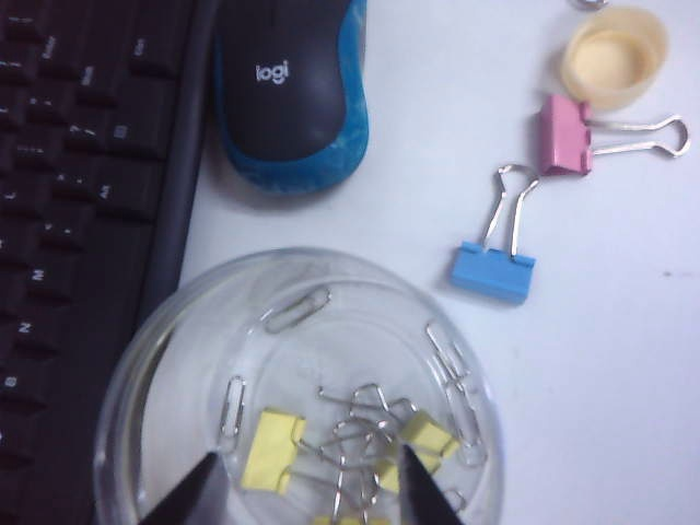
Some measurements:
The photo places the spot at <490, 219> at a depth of 17.9cm.
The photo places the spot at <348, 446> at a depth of 17.4cm.
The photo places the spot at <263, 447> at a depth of 17.5cm.
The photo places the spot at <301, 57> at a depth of 16.4cm.
